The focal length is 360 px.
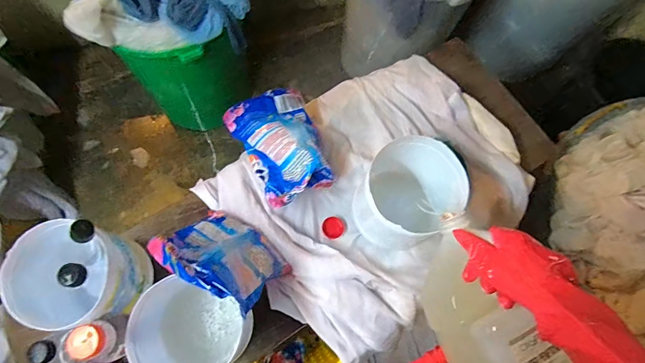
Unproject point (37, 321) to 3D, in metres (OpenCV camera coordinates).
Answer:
(-0.422, 0.207, 0.503)

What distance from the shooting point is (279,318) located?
648mm

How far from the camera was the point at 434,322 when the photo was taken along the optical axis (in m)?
0.500

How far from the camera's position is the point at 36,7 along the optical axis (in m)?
1.282

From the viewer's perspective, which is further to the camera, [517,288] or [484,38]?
[484,38]

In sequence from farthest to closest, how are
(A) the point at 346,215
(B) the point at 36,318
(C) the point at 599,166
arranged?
(C) the point at 599,166
(A) the point at 346,215
(B) the point at 36,318

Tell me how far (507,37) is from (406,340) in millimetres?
1084

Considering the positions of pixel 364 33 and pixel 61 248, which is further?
pixel 364 33

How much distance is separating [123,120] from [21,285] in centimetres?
106.8

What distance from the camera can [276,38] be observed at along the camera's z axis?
1439mm

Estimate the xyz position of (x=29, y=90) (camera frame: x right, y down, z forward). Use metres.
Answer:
(-0.984, -0.305, 1.160)

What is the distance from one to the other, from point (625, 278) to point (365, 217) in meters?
0.613

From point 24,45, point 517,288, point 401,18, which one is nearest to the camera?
point 517,288

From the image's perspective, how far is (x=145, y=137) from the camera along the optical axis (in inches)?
54.84

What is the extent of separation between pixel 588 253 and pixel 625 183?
7.09 inches

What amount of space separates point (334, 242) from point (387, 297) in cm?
13.9

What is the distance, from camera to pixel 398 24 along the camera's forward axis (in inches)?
42.88

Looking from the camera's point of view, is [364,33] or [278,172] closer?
[278,172]

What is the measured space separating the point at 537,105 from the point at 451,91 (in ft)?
2.942

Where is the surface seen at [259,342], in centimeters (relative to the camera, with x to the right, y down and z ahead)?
(-11.3, 28.7, 63.4)

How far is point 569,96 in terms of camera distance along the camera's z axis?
1.327 meters

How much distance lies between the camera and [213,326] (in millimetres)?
590

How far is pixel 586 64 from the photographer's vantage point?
1258 mm
